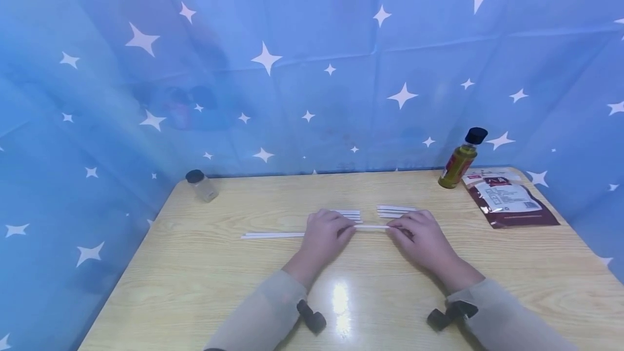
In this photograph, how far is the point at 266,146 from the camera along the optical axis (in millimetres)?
624

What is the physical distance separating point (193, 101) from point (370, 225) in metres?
0.531

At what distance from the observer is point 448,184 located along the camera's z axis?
1.941 feet

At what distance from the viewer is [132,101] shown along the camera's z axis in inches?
20.77

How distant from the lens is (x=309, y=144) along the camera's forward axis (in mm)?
612

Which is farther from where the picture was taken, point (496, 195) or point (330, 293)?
point (496, 195)

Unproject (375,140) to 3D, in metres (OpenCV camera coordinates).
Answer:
(0.183, -0.102, 0.597)

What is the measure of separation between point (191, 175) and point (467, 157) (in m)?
0.671

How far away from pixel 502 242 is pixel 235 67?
0.685 m

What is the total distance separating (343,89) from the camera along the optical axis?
1.633 ft

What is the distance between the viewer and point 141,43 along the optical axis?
1.426 ft

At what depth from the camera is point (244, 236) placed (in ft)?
1.854

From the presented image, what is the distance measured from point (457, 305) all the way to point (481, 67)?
48.5 centimetres

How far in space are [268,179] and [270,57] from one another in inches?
14.62

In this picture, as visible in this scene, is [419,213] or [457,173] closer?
[419,213]

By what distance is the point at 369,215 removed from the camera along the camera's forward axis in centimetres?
57.1

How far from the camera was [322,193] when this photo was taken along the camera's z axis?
632mm

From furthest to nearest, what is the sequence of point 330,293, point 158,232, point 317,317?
point 158,232
point 330,293
point 317,317

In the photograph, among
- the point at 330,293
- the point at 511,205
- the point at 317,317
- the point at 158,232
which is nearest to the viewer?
the point at 317,317

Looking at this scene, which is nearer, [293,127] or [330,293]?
[330,293]

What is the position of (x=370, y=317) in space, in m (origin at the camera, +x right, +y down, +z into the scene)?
(0.117, 0.285, 0.417)

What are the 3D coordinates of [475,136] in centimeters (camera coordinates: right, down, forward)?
(36.0, -9.1, 48.8)

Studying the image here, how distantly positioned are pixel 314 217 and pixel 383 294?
20.8 cm
